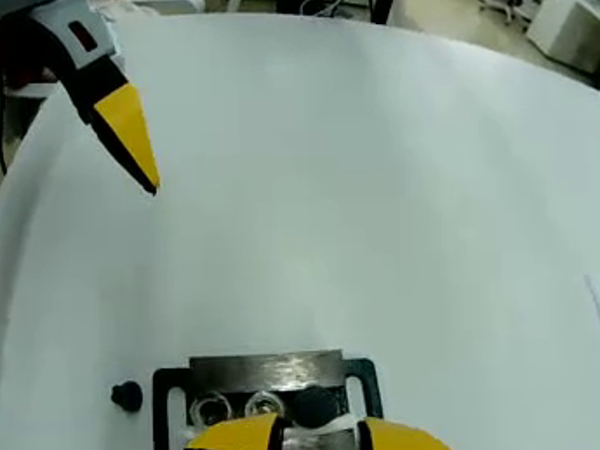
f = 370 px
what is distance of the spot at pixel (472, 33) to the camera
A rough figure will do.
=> around 246 centimeters
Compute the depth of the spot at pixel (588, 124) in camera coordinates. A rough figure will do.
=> around 49 centimeters
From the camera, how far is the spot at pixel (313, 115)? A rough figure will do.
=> around 36 centimeters
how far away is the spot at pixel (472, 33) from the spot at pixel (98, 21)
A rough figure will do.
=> around 310 centimeters
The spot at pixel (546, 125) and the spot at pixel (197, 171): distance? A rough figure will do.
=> around 48 centimeters
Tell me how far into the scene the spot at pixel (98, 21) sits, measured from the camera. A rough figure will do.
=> around 15 centimeters
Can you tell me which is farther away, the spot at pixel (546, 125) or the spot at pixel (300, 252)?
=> the spot at pixel (546, 125)
